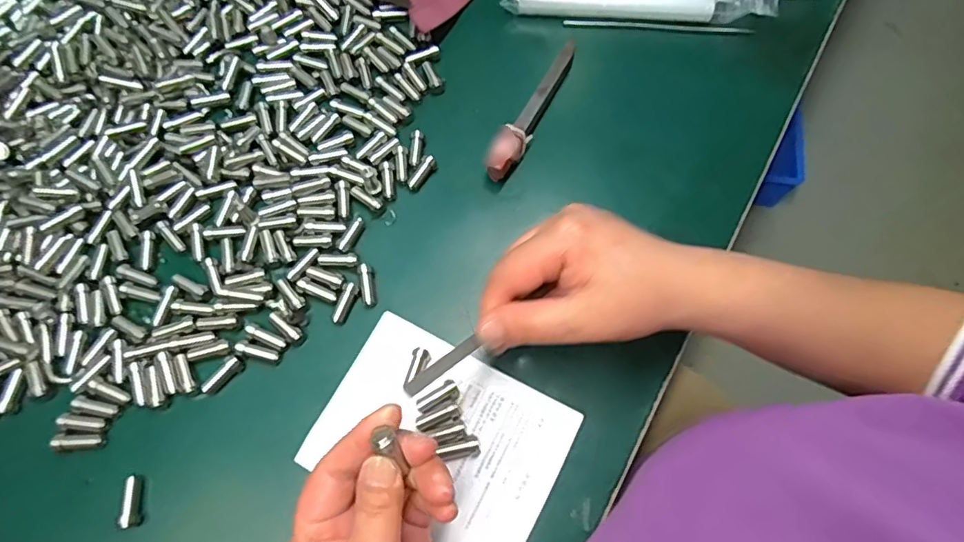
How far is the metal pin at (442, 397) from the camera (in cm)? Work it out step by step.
Endpoints: (418, 410), (455, 384)
Real size ≈ 2.7 cm
Size in the image = sqrt((455 - 418)^2 + (410 - 384)^2) = 45 px
Focal length ≈ 540 px
Depth = focal length * real size / size in the image = 540 * 2.7 / 45 = 32.4 cm
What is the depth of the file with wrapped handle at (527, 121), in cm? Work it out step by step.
Endpoints: (568, 41), (493, 182)
Real size ≈ 11.6 cm
Size in the image = sqrt((568 - 493)^2 + (182 - 41)^2) = 160 px
Depth = focal length * real size / size in the image = 540 * 11.6 / 160 = 39.1 cm
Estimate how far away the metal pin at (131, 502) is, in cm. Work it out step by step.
Endpoints: (137, 474), (127, 529)
Real size ≈ 3.2 cm
Size in the image = sqrt((137 - 127)^2 + (529 - 474)^2) = 56 px
Depth = focal length * real size / size in the image = 540 * 3.2 / 56 = 30.9 cm
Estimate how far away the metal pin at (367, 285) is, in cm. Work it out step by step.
Endpoints: (364, 263), (370, 307)
Real size ≈ 2.9 cm
Size in the image = sqrt((370 - 364)^2 + (307 - 263)^2) = 44 px
Depth = focal length * real size / size in the image = 540 * 2.9 / 44 = 35.6 cm
